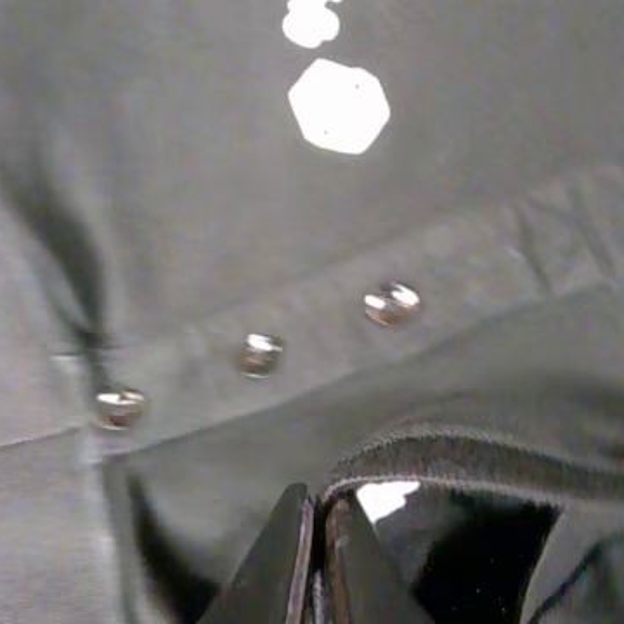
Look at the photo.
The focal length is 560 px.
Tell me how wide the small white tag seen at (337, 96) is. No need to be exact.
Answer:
Approximately 27 mm.
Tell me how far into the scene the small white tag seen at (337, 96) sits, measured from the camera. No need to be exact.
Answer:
150 mm from the camera.
